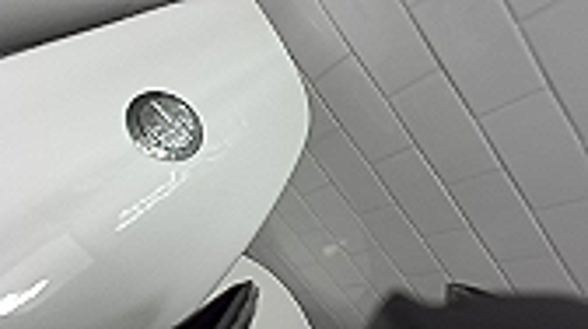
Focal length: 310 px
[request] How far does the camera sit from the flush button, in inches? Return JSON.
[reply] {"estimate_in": 9.2}
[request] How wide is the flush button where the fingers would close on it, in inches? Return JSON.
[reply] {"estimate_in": 2.1}
